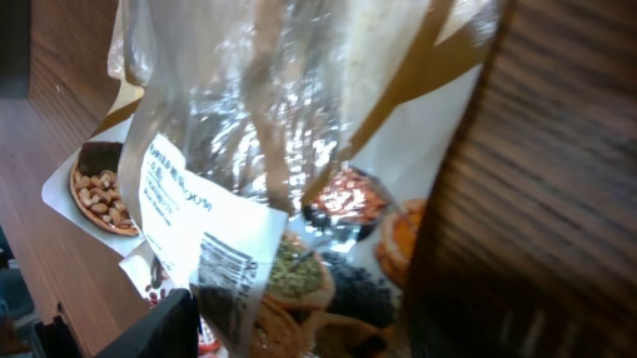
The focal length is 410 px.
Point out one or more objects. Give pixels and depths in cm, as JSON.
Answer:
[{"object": "bag", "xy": [280, 128], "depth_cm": 8.0}]

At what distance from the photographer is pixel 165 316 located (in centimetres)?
7.8

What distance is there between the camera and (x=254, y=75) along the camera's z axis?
0.271ft

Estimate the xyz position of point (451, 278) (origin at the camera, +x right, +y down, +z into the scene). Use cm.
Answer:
(3.1, 2.3, 9.5)

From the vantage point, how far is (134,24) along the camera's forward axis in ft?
0.39

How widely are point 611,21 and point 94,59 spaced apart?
22.5 cm

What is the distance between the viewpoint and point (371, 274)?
0.253ft

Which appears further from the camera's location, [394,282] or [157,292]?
[157,292]

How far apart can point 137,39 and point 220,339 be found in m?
0.09

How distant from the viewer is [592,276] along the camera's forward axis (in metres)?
0.08

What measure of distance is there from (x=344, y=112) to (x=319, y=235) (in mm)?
24

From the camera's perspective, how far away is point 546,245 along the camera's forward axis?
0.264ft

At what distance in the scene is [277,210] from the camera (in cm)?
8.0

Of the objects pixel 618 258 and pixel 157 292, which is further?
pixel 157 292

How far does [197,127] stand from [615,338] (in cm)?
9.2

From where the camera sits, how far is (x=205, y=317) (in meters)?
0.10

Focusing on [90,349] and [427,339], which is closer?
[427,339]

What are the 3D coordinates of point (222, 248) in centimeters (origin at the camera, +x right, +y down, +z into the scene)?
(-2.1, 1.5, 8.7)
